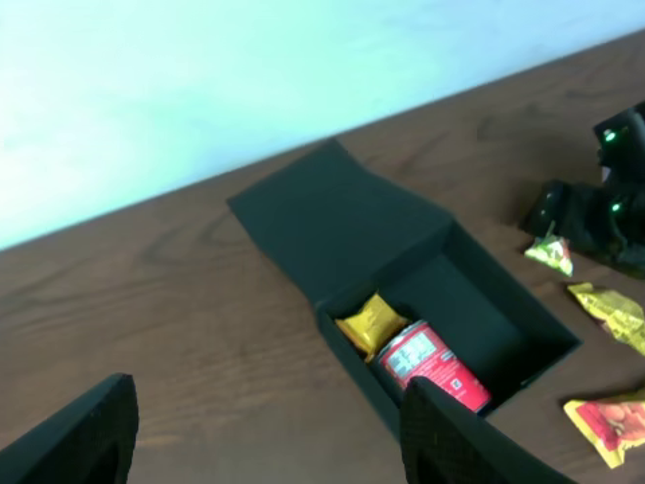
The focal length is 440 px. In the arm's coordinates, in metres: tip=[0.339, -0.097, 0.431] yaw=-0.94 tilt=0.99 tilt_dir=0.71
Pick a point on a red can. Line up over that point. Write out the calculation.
Red can: at (415, 355)
Going straight down, the gripper lands at: (310, 476)
Offset right in the image: about 0.116 m
Offset up in the image: about 0.108 m
Image right, in the arm's axes = (cos(yaw), sin(yaw)) = (cos(-0.94), sin(-0.94)) = (0.590, -0.808)
Image up, in the arm's axes = (-sin(yaw), cos(yaw)) = (0.808, 0.590)
Move = offset right * image right + offset up * image up = 0.116 * (0.590, -0.808) + 0.108 * (0.808, 0.590) = (0.156, -0.030) m
Goal = tip + move = (0.339, -0.097) + (0.156, -0.030) = (0.495, -0.127) m
Distance to move = sqrt(0.156^2 + (-0.030)^2) = 0.159 m
Lined up already (within 0.02 m)? 0.159 >= 0.02, so no
